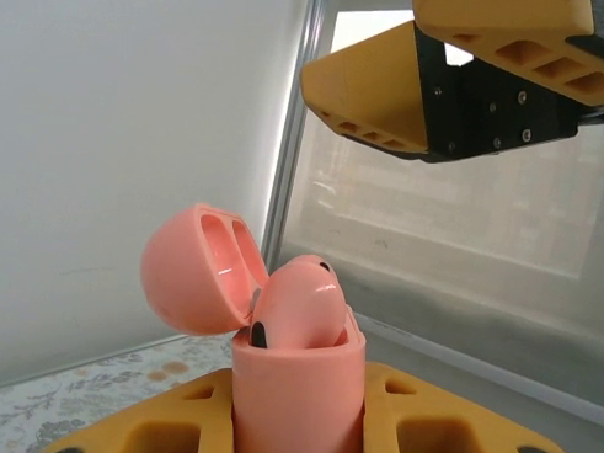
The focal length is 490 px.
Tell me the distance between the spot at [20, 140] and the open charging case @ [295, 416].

The distance from the spot at [20, 140] to the open charging case @ [295, 416] is 66.4 cm.

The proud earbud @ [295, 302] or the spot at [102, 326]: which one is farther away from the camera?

Measured from the camera, the farther of the proud earbud @ [295, 302] and the spot at [102, 326] is the spot at [102, 326].

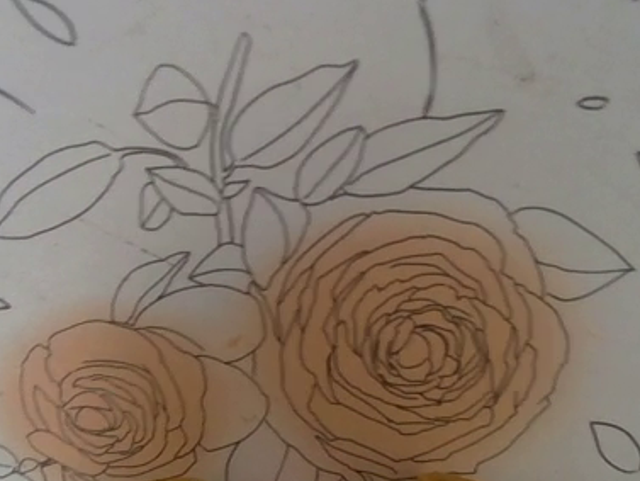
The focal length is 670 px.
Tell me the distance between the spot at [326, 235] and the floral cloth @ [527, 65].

The distance from the spot at [326, 235] to the floral cloth @ [527, 65] is 3.0 cm.

